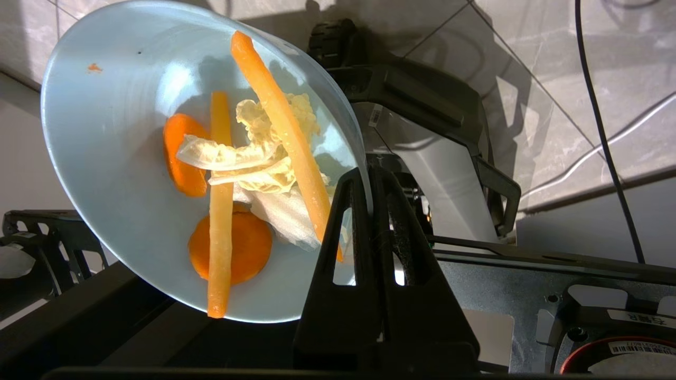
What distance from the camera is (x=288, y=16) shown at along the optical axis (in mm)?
651

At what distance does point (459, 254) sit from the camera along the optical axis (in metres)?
0.41

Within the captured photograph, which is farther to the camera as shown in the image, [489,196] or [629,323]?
[489,196]

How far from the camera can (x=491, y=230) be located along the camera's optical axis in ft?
2.06

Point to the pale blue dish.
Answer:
(121, 159)

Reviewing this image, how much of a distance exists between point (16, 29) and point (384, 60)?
98.5cm

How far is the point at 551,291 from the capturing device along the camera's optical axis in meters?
0.38

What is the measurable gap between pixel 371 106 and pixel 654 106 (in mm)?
546

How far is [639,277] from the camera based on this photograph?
0.35m

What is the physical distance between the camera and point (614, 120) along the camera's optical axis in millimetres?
647

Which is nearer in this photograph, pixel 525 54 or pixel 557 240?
pixel 525 54

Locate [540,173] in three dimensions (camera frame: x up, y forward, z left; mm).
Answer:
(45, 810, -483)

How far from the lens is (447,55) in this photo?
0.64m

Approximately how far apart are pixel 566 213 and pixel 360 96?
0.70 m

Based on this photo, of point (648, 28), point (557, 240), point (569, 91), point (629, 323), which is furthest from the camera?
point (557, 240)

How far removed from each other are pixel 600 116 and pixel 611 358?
469 millimetres

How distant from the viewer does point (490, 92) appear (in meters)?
0.68

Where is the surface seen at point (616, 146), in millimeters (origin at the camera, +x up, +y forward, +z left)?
(94, 692, -572)
